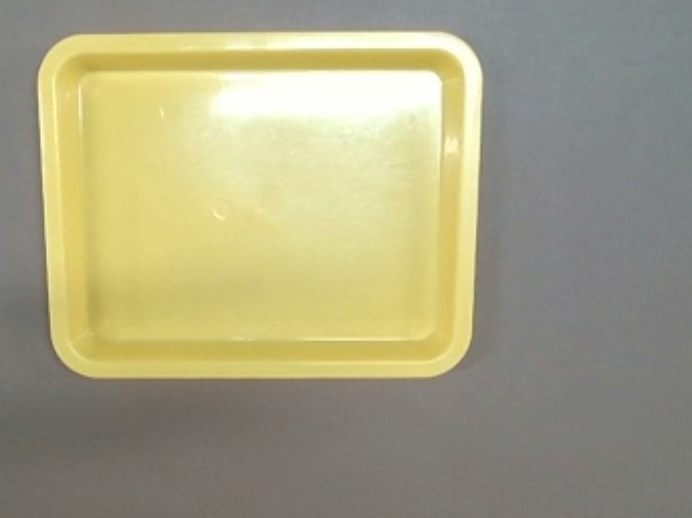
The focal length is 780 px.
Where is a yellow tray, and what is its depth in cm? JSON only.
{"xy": [261, 198], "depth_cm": 62.1}
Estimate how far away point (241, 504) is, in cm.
66.9
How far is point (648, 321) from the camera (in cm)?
63.2
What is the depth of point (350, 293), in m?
0.634
